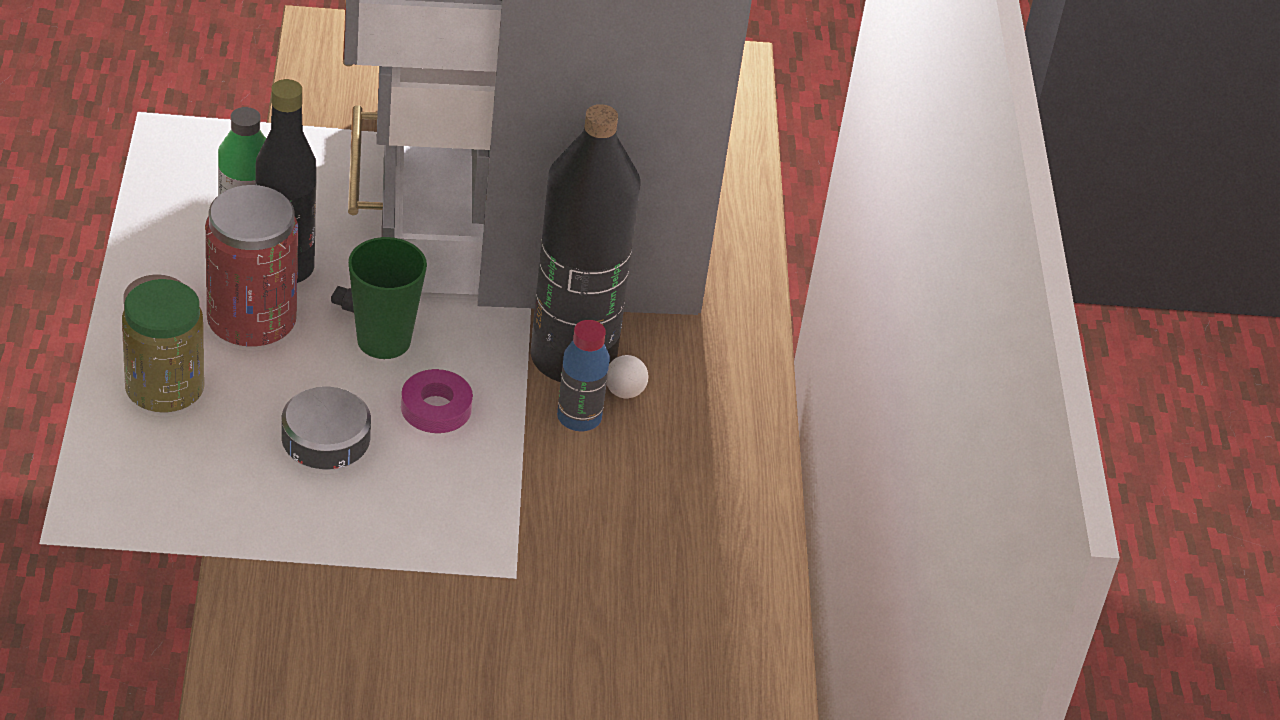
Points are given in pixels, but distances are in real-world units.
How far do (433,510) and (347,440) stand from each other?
0.105 meters

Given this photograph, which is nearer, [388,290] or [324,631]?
[324,631]

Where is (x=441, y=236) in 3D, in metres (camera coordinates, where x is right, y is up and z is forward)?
(-0.199, 0.124, 2.657)

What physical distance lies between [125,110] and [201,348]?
148.9cm

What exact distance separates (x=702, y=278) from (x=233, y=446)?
0.508 meters

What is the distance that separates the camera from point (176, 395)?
8.312ft

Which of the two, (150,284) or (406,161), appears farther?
(406,161)

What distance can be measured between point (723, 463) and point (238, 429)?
0.470 m

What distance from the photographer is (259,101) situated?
3.976 m

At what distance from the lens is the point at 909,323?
8.588 ft

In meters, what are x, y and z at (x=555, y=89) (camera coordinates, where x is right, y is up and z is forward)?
(-0.080, 0.257, 2.511)

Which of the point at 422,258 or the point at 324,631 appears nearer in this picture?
the point at 324,631

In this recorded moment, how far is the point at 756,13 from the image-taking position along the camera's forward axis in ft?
13.975

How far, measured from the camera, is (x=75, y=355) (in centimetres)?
355.7

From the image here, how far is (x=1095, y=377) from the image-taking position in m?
3.730

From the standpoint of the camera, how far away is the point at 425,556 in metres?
2.456

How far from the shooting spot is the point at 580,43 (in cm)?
247.4
